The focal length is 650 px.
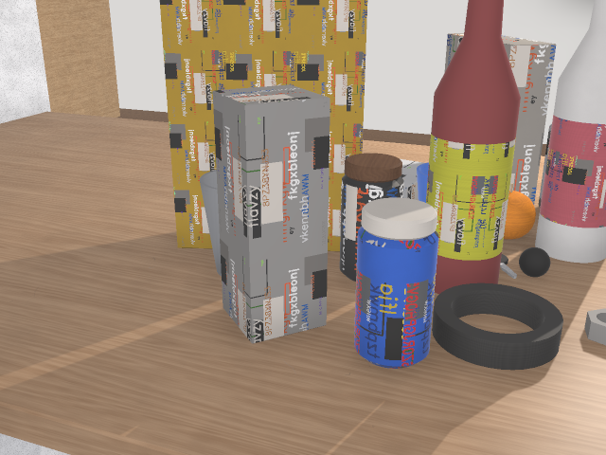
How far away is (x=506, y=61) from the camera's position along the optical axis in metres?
0.563

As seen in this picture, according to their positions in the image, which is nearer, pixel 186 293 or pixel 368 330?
pixel 368 330

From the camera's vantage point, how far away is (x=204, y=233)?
0.726 m

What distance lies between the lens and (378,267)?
18.85 inches

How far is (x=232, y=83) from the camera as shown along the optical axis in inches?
26.17

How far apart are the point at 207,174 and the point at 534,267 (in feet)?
1.116

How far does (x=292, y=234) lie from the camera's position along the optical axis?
526 millimetres

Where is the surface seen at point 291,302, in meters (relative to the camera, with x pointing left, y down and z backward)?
(0.010, 0.063, -0.548)

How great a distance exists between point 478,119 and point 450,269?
0.143 meters

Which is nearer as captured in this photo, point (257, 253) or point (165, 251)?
point (257, 253)

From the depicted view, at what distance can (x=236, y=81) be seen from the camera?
66.3 centimetres

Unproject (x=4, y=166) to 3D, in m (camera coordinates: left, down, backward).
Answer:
(0.478, -0.098, -1.044)

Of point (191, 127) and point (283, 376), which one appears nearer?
point (283, 376)

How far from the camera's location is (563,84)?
0.661 meters

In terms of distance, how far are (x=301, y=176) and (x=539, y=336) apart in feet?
0.734

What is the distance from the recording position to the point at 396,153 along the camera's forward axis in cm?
112.7
